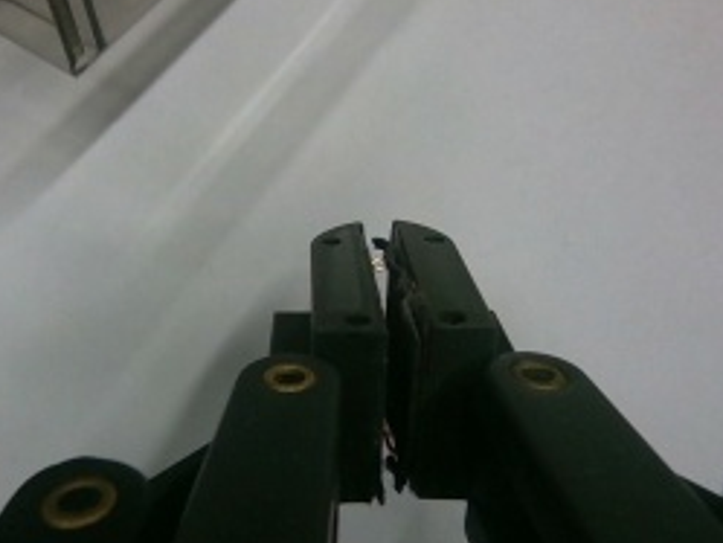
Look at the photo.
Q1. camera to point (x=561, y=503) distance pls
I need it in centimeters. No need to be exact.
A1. It's about 6 cm away.

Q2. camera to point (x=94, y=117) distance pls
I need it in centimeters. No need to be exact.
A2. It's about 14 cm away.

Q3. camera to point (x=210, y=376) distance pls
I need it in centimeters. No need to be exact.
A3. It's about 12 cm away.

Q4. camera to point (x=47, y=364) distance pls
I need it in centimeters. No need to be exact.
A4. It's about 12 cm away.

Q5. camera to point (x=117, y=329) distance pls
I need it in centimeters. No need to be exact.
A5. It's about 12 cm away.

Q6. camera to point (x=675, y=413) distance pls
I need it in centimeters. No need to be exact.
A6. It's about 13 cm away.

